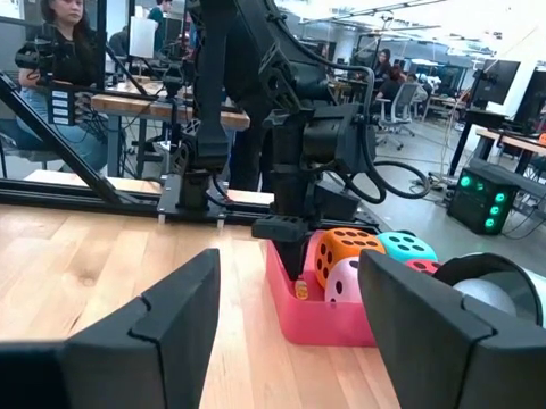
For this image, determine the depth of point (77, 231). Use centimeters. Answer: 57.8
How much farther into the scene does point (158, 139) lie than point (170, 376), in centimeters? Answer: 313.2
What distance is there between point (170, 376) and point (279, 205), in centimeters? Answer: 40.4
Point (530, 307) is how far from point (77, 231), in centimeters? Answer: 58.9
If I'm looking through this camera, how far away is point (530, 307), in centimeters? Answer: 30.8
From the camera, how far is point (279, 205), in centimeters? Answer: 46.5
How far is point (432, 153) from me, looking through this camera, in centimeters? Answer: 471.0
